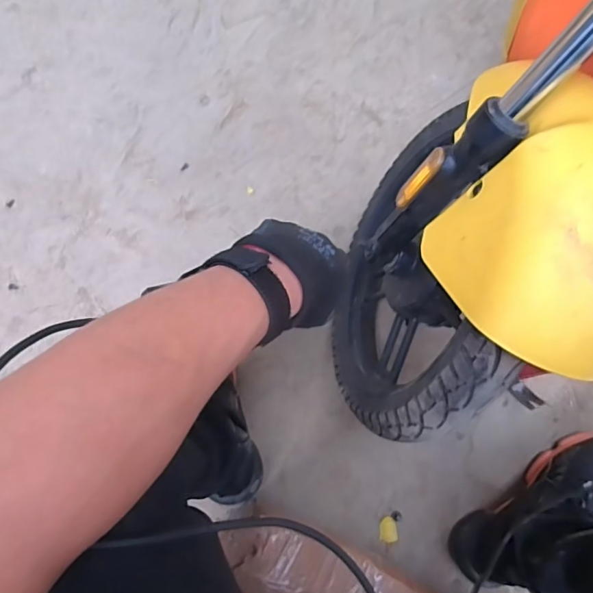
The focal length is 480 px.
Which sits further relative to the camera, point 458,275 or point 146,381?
point 458,275

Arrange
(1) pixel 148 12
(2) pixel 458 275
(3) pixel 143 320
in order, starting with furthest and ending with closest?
(1) pixel 148 12 > (2) pixel 458 275 > (3) pixel 143 320

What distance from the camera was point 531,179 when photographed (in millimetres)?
358

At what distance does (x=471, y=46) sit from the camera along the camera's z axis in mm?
871

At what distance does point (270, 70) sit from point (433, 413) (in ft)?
2.197

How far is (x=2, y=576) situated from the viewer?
14.9 cm

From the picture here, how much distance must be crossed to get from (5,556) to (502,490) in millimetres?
699

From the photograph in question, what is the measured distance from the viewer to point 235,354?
0.259m

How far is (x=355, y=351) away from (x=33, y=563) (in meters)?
0.517

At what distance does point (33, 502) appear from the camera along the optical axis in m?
0.162

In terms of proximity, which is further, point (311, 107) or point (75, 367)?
point (311, 107)

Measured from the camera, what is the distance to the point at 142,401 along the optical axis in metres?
0.202

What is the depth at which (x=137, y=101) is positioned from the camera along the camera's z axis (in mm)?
832

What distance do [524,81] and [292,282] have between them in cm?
24.2

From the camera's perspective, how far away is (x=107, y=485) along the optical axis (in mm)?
182

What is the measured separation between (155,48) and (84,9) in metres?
0.154

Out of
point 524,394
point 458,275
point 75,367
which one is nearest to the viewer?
point 75,367

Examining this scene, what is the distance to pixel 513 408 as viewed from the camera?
71.4 cm

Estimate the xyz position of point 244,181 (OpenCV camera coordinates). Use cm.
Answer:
(-8.6, -19.0, 80.2)

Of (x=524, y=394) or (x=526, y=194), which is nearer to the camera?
(x=526, y=194)

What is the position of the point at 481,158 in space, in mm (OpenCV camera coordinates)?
(156, -116, 408)

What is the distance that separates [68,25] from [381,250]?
0.747 metres

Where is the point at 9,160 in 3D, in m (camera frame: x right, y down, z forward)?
(-0.477, -0.226, 0.806)
